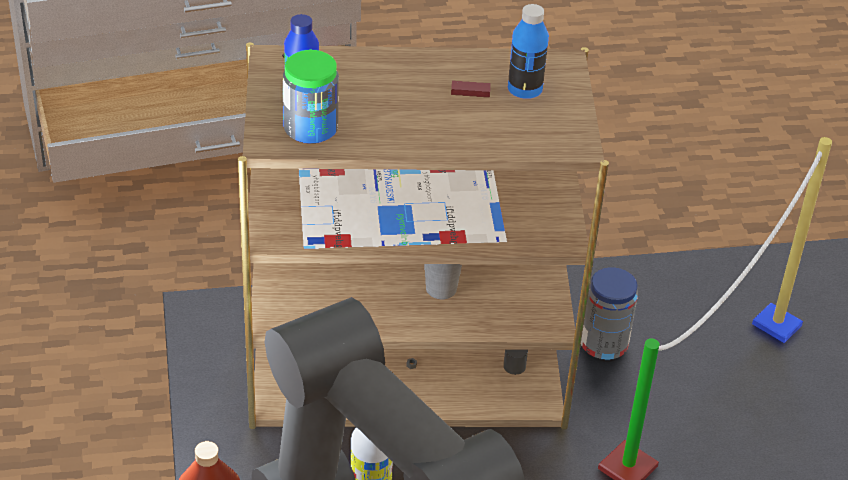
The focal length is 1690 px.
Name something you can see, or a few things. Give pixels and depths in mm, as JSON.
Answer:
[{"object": "block", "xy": [470, 89], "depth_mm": 2433}, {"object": "jar", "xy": [609, 313], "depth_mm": 2753}]

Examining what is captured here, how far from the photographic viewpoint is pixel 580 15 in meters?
4.678

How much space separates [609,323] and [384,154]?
617mm

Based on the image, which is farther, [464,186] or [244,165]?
[464,186]

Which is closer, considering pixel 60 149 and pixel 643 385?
pixel 643 385

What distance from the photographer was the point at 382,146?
234.7cm

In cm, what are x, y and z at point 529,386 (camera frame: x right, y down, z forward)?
(17.2, 23.9, 276.0)

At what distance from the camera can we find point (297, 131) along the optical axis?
2.328 m

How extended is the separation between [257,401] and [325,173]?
0.402 meters

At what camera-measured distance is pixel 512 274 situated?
2.691m

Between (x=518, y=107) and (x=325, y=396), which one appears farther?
(x=518, y=107)

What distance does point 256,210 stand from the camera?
2507mm

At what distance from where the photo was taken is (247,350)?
2567 millimetres

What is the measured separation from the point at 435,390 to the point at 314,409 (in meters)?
0.583

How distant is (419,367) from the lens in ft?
9.122

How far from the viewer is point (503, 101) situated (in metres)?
2.433

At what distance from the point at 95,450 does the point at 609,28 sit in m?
1.943

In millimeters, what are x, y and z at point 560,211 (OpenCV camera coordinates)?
(204, -43, 2536)
